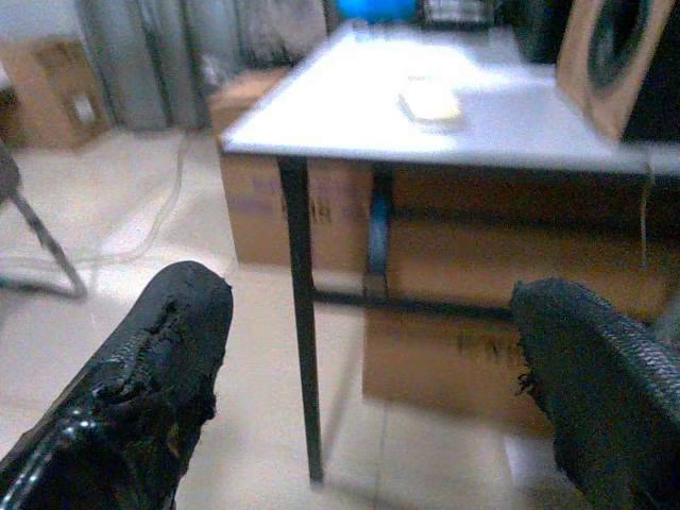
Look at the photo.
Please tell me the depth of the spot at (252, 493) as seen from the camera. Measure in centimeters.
83.6

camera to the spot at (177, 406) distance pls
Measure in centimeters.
6.9

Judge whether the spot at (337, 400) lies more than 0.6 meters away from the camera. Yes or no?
yes

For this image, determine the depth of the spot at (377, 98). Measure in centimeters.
53.8

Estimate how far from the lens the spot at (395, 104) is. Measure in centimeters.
51.6

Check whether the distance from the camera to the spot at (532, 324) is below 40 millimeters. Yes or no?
no

